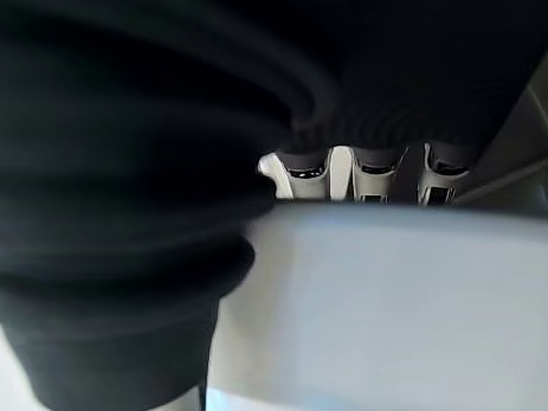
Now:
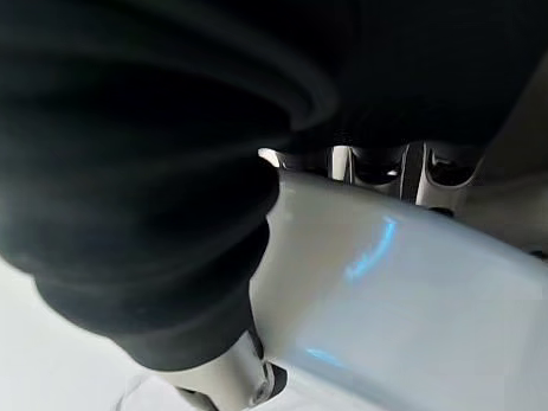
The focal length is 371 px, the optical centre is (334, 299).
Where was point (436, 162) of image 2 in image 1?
on the gripper
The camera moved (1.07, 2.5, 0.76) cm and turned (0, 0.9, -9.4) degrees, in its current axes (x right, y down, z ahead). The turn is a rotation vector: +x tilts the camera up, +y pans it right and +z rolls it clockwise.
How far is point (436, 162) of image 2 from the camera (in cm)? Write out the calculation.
Same point in image 1: it moves with the camera, so can't triangulate
Estimated depth ≈ 12.1 cm
